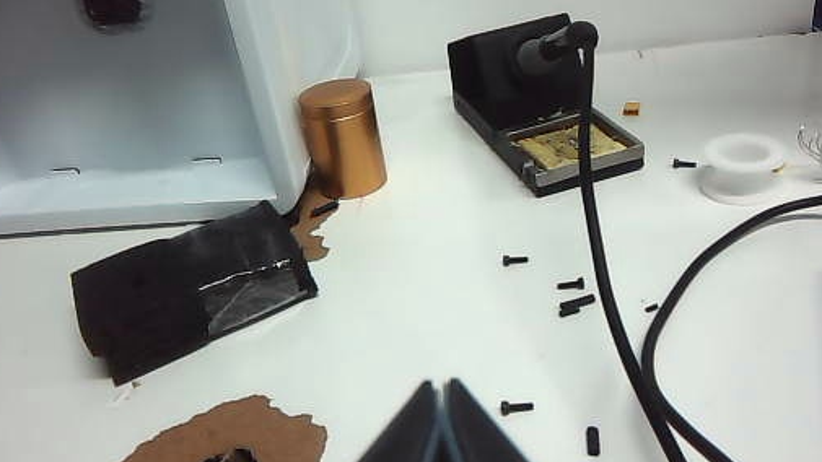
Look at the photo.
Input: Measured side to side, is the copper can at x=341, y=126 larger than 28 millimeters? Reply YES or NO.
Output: YES
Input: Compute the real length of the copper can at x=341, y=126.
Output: 7.5 centimeters
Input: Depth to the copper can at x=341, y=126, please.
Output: 44.6 centimeters
